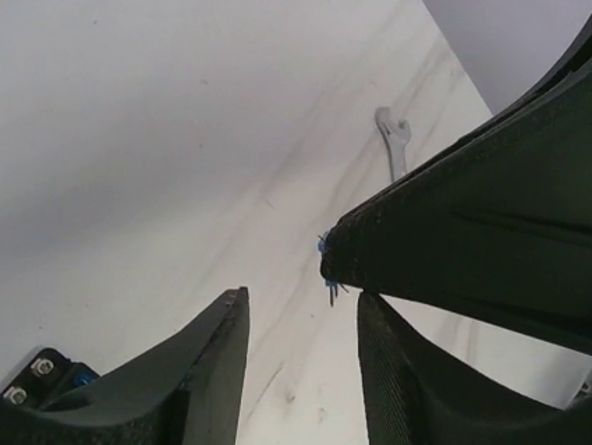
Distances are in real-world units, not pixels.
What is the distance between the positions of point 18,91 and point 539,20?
49.8 cm

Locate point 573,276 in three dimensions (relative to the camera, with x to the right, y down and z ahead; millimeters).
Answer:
(62, 12, 121)

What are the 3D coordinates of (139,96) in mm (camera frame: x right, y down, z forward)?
(-90, -72, 315)

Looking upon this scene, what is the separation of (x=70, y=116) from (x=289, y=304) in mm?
155

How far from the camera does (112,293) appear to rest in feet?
0.841

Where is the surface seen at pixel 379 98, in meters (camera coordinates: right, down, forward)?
(0.071, -0.105, 0.462)

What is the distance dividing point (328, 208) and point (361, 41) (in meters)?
0.193

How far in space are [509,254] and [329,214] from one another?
24.5cm

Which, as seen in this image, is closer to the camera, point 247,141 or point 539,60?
point 247,141

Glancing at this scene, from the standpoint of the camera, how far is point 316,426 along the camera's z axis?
0.954ft

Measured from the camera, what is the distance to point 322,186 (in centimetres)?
37.4

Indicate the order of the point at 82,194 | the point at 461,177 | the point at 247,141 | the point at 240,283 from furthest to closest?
the point at 247,141
the point at 240,283
the point at 82,194
the point at 461,177

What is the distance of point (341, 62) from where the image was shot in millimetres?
451

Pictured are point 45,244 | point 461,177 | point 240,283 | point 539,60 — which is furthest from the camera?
point 539,60

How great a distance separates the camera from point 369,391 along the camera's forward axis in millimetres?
121

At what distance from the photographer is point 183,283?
0.281 metres

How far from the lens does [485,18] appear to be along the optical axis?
0.582 metres

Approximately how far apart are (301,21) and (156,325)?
28.7cm

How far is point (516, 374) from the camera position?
41.0 centimetres

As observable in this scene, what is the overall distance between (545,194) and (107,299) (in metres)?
0.201

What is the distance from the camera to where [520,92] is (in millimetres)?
582

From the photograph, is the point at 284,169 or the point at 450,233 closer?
the point at 450,233

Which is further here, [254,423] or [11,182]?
[254,423]
